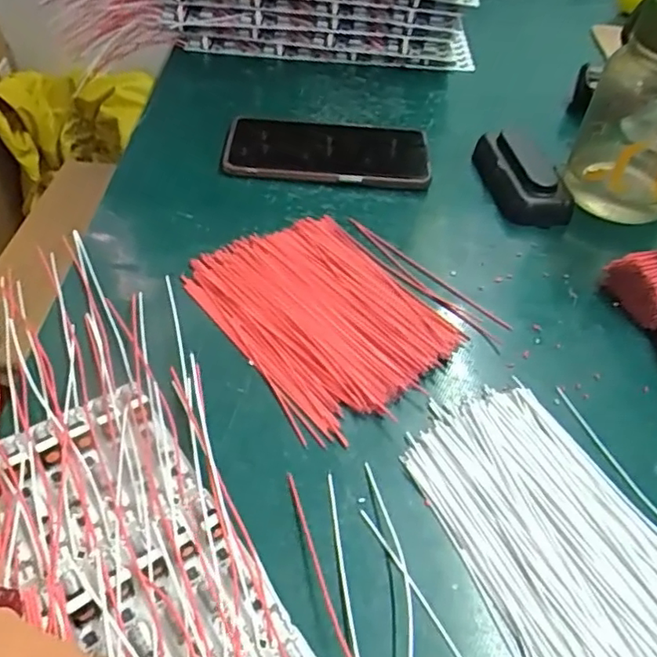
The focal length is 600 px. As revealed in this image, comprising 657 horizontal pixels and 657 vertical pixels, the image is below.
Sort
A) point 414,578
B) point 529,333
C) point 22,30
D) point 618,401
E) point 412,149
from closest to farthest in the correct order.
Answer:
point 414,578
point 618,401
point 529,333
point 412,149
point 22,30

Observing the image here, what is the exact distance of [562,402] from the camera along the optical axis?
0.34 m

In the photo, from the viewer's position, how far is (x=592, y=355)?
1.215 feet

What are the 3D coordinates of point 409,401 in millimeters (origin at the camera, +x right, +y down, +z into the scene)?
(46, 42, 342)

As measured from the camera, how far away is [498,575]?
0.896ft

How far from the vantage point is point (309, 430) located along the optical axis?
1.054ft

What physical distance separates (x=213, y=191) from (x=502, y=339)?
23.9 centimetres

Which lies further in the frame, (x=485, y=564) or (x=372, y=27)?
(x=372, y=27)

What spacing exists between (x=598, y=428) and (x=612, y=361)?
5.4cm

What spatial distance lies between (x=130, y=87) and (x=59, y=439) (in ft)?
3.82

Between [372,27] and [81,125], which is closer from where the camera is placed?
[372,27]

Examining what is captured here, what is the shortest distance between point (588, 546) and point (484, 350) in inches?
5.07

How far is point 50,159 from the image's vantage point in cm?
135.6

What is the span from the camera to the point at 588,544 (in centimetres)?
27.8

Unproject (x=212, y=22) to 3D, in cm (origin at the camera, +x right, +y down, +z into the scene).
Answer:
(-11.4, -30.0, 59.3)

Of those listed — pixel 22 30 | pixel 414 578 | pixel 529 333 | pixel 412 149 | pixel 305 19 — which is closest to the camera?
pixel 414 578

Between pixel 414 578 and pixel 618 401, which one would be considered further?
pixel 618 401

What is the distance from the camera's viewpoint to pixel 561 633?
0.841ft

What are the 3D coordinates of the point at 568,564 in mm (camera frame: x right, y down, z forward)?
(108, 107, 273)

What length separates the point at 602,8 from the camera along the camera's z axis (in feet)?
2.52

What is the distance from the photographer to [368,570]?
0.901ft

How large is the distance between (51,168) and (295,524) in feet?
4.33

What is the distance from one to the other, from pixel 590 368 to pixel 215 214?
271mm
